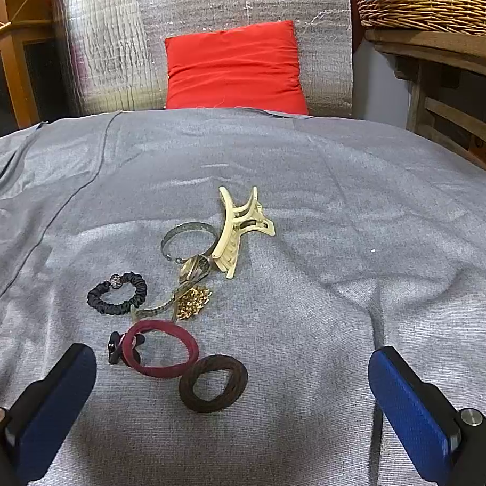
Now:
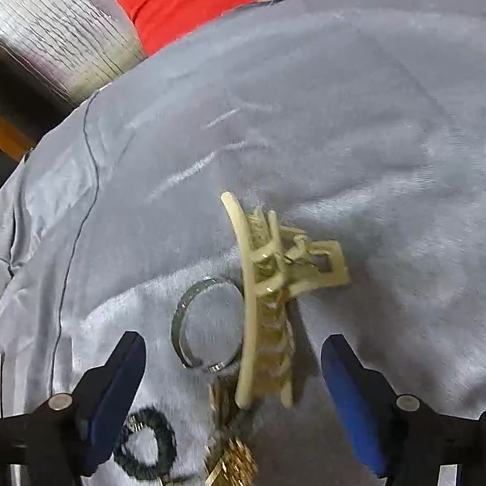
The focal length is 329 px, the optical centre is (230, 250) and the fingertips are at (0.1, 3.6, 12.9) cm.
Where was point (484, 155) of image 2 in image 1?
[357, 217]
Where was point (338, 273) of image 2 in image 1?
[269, 230]
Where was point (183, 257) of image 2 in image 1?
[175, 215]
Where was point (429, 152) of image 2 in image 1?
[329, 207]
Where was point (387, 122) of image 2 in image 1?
[313, 192]
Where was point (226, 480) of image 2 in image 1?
[182, 305]
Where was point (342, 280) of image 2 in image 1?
[271, 233]
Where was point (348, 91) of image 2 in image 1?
[299, 176]
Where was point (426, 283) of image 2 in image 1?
[310, 247]
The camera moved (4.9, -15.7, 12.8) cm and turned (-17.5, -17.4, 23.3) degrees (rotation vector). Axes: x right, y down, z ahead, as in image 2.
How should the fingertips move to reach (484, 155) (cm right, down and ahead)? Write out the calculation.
In image 1: (357, 217)
Lens distortion: too large to triangulate
Estimated depth ~ 14.1 cm
Right of the camera ~ 14.6 cm
Down from the camera ~ -5.5 cm
Offset = (right, down, depth) - fingertips = (14.6, -5.5, 14.1) - (0.1, 3.6, 12.9) = (14.5, -9.1, 1.2) cm
Is that point where the fingertips would close? no
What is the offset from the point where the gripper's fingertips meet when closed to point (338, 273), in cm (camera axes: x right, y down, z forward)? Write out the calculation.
In image 1: (269, 230)
Lens distortion: small
Corrected for the turn = (269, 230) rotated by (17.5, 17.4, -23.3) degrees = (347, 80)
Parallax in y = 80 - 273 = -193 px
Pixels from centre = 80 - 250 = -170 px
Depth = (focal length * move down - pixels from centre * move ahead) / parallax = (329 * (-15.7) - (-170) * 12.8) / (-193) = (-5165.3 - (-2176)) / (-193) = -2989.3 / (-193) = 15.5 cm
Right of the camera ~ 5.3 cm
Down from the camera ~ 1.2 cm
Offset = (right, down, depth) - fingertips = (5.3, 1.2, 15.5) - (0.1, 3.6, 12.9) = (5.2, -2.4, 2.6) cm
Is that point where the fingertips would close? no
